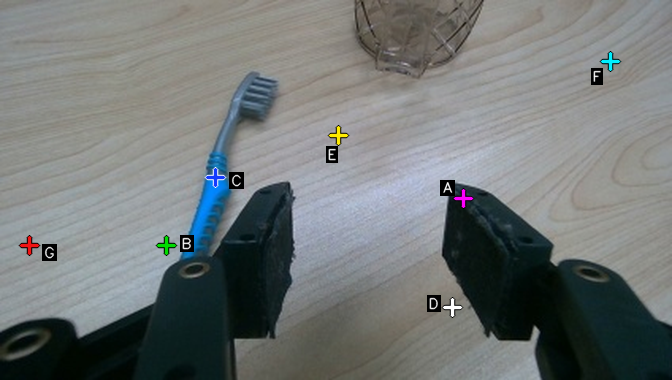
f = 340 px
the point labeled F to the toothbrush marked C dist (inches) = 10
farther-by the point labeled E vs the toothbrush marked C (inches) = 1
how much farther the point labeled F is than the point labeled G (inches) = 3
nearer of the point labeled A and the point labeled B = point labeled A
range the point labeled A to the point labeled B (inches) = 4
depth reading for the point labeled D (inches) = 5
